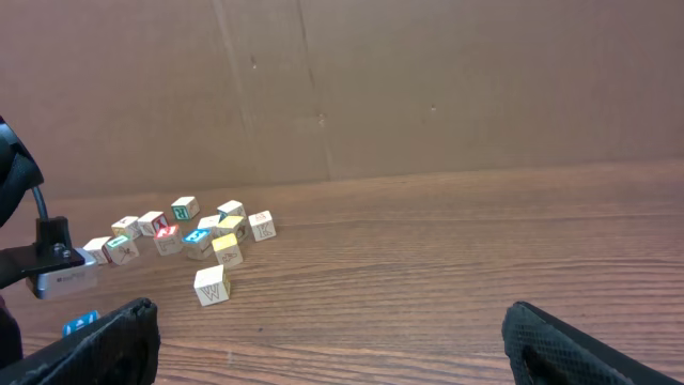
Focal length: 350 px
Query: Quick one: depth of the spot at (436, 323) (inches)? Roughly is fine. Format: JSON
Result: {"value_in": 12}
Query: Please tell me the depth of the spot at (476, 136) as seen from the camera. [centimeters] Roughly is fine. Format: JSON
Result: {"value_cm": 58}
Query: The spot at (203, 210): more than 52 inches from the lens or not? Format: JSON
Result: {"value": false}
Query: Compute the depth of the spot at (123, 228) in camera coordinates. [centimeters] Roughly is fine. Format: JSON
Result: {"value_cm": 54}
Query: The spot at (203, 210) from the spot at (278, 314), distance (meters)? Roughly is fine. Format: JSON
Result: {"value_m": 0.34}
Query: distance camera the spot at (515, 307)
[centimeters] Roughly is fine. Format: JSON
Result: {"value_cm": 9}
